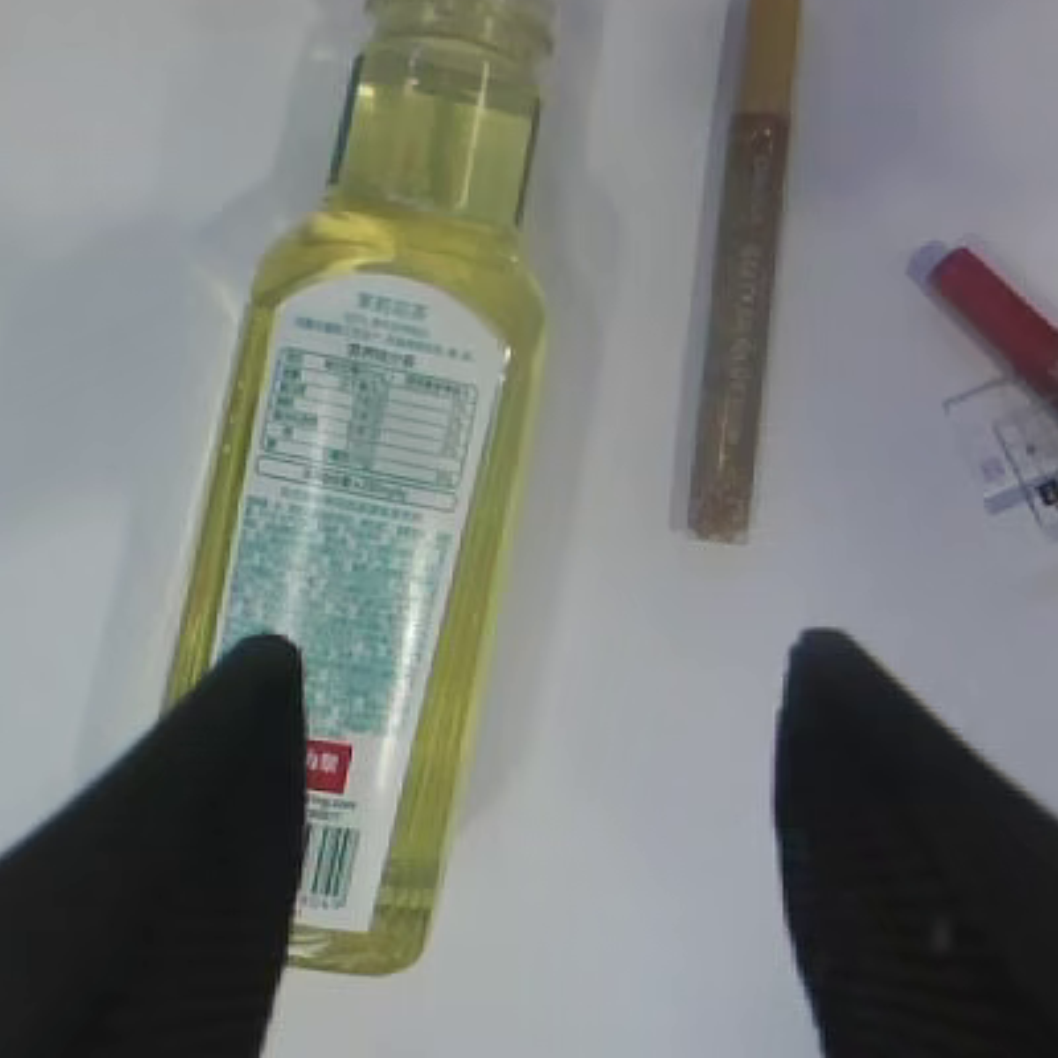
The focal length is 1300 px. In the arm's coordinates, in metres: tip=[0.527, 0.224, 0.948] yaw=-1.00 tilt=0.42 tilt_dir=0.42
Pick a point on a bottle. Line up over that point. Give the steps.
Bottle: at (379, 480)
Spot straight below the gripper: (488, 579)
Error right in the picture ≈ -0.021 m
Error up in the picture ≈ 0.018 m
Picture right, in the arm's axes = (cos(yaw), sin(yaw)) = (cos(-1.00), sin(-1.00)) = (0.540, -0.841)
Picture up, in the arm's axes = (-sin(yaw), cos(yaw)) = (0.841, 0.540)
Move = error right × picture right + error up × picture up = -0.021 × (0.540, -0.841) + 0.018 × (0.841, 0.540) = (0.004, 0.027) m
Goal = tip + move = (0.527, 0.224) + (0.004, 0.027) = (0.531, 0.251) m
Length of the move = √(0.004² + 0.027²) = 0.027 m
Lined up already (within 0.02 m)? 0.027 ≥ 0.02, so no
